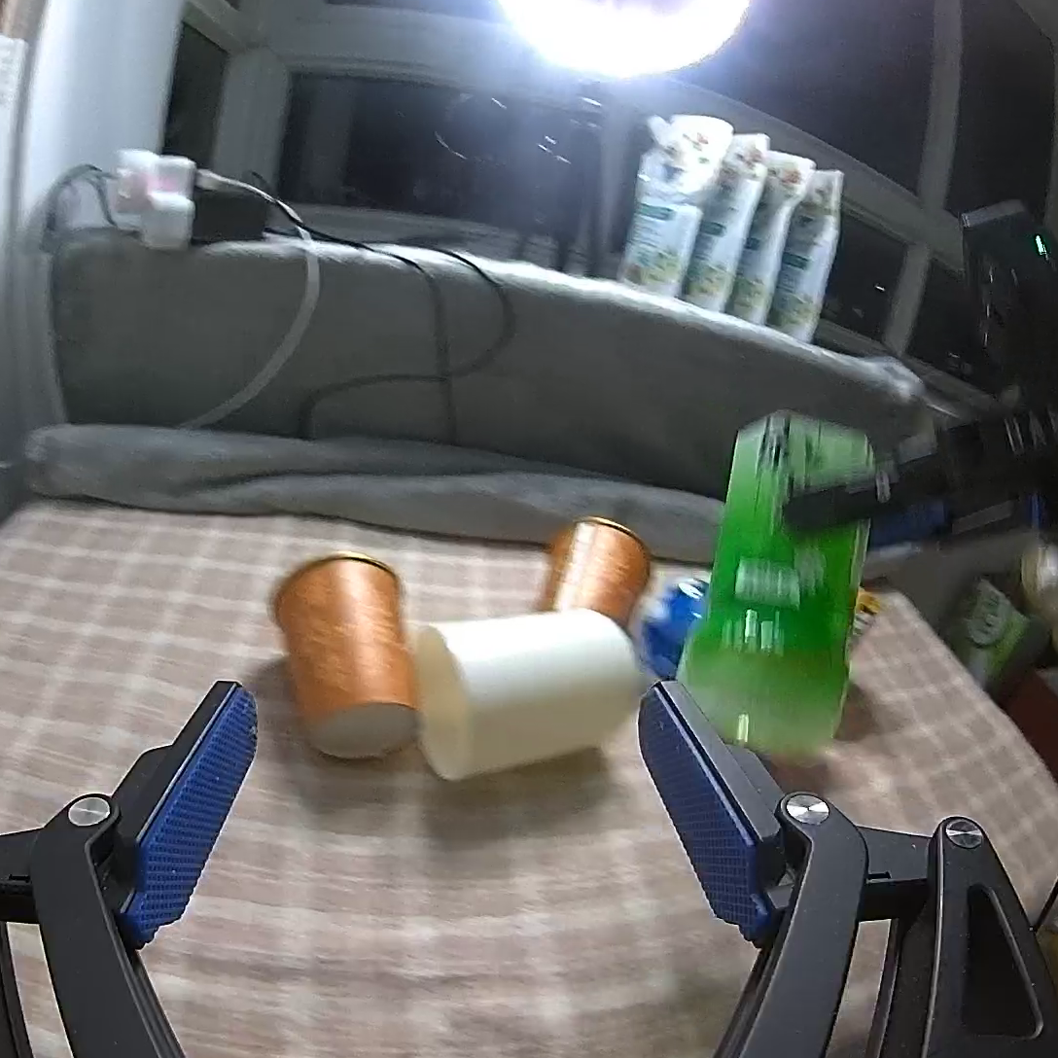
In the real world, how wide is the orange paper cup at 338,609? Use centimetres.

5.7 centimetres

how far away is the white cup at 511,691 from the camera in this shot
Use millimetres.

247 millimetres

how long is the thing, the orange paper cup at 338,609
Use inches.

3.9 inches

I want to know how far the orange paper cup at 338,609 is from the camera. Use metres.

0.277 metres

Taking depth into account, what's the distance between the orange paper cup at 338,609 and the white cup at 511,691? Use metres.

0.089 metres

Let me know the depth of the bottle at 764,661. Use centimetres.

18.8 centimetres

